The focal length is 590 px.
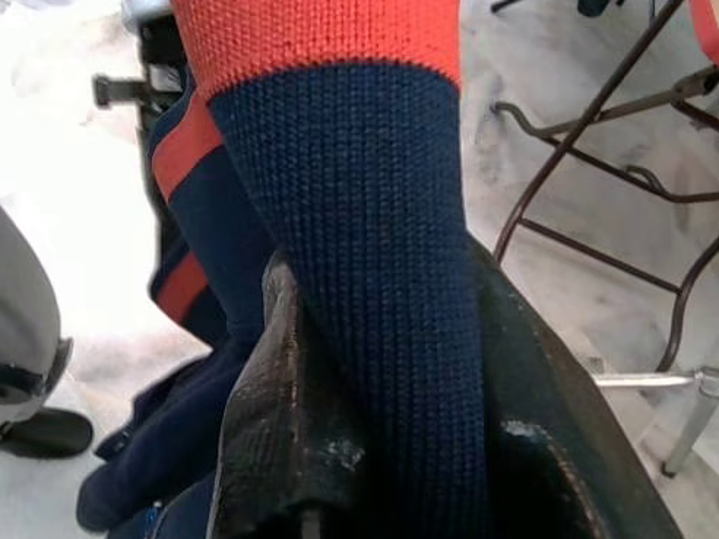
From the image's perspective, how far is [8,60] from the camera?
97.3cm

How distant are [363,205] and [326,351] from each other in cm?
1.6

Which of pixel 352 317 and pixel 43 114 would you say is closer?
pixel 352 317

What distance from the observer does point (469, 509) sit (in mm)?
57

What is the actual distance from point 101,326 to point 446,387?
0.89 m

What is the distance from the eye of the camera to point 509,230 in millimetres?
1054

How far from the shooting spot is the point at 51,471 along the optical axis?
2.426 ft

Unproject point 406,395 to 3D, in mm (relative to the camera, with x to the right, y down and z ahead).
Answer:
(4, 12, 56)

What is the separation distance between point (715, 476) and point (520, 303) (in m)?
1.34

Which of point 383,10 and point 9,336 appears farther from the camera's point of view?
point 9,336

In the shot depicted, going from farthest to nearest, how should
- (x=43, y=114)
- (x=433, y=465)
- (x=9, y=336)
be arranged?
(x=43, y=114) → (x=9, y=336) → (x=433, y=465)

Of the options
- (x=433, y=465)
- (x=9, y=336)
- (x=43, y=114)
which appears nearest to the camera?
(x=433, y=465)

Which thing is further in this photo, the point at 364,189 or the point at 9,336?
the point at 9,336

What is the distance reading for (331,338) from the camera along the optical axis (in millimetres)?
60

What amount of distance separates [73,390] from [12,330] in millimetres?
444

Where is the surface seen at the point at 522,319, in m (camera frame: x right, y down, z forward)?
(0.018, 0.006, 0.068)

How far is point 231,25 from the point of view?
6.2cm

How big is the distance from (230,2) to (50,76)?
111.3 cm

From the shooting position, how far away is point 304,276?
6.0 centimetres

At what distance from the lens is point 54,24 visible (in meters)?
1.04

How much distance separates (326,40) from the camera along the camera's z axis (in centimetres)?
5.8

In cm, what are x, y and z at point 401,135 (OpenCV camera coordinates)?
(0.4, -1.3, 5.8)

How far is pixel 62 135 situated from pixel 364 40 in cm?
104.6
